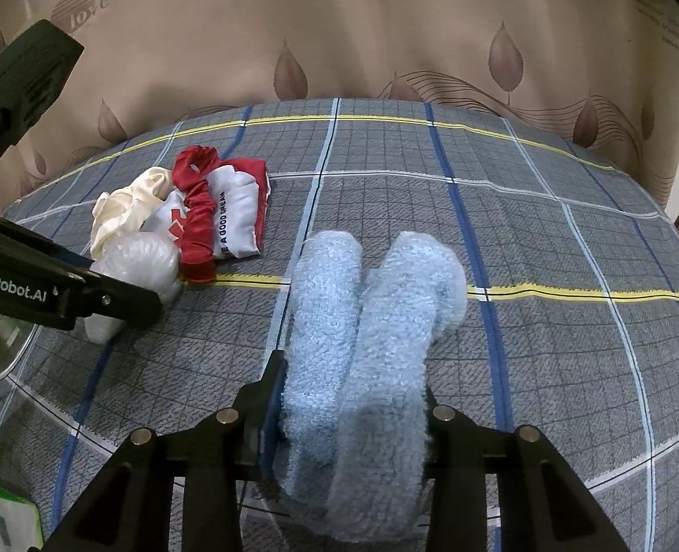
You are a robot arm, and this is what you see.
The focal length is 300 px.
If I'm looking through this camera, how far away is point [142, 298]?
About 122 millimeters.
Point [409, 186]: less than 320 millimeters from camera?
Yes.
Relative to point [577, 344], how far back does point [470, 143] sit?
About 138 millimeters.
